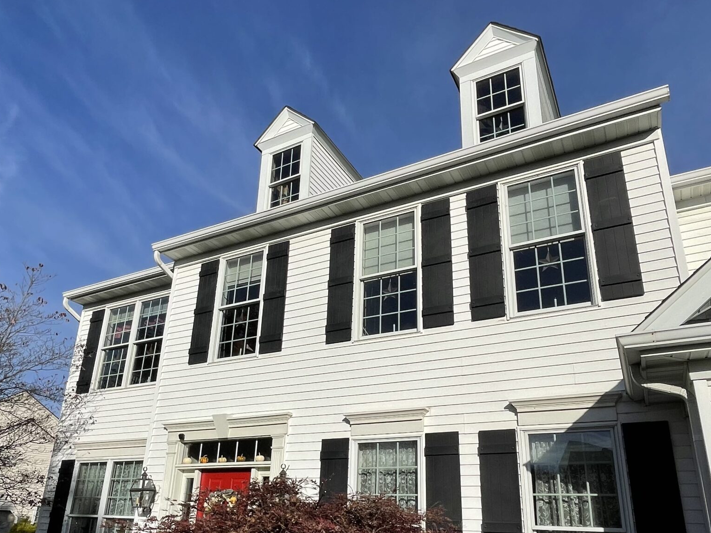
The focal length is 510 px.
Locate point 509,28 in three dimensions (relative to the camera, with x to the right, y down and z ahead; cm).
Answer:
(257, -390, 919)

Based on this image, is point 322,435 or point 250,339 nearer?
point 322,435

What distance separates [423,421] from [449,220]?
299 centimetres

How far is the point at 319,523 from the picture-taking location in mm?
3299

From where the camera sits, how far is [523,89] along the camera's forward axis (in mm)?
8723

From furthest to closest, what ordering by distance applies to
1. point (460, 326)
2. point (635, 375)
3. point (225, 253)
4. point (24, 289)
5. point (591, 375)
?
point (24, 289), point (225, 253), point (460, 326), point (591, 375), point (635, 375)

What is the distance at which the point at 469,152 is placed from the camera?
25.0 ft

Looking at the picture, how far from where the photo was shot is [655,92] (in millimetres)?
6596

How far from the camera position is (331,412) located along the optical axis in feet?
23.9

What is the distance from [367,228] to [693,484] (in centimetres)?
558

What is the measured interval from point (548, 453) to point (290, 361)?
4112 mm

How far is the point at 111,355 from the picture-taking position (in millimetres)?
11002

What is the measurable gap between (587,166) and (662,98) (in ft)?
3.54

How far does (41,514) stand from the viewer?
1004cm

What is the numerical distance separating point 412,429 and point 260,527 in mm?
3494

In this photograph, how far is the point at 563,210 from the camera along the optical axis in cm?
698

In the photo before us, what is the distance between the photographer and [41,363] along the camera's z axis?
12.1m

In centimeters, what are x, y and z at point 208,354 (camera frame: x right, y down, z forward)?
(-267, 163, 903)

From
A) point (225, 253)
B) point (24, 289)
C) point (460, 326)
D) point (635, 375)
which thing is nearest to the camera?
point (635, 375)

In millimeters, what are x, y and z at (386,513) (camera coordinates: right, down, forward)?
(225, 1792, 3462)

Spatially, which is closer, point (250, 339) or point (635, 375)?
point (635, 375)

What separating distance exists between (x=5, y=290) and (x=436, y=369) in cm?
1118
